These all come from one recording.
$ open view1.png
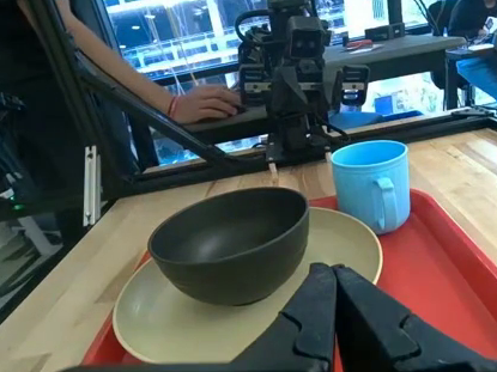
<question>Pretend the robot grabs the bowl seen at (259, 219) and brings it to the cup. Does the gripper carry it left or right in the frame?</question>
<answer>Right</answer>
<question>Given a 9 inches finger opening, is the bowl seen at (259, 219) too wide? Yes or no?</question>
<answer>No</answer>
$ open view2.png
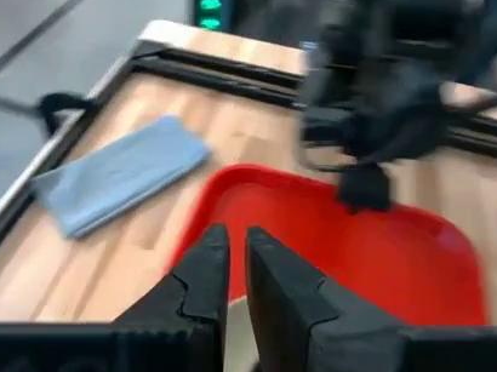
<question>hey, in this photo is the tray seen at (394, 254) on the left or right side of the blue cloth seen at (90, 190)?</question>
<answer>Right</answer>
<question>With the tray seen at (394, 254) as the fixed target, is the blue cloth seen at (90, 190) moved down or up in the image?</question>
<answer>Down</answer>
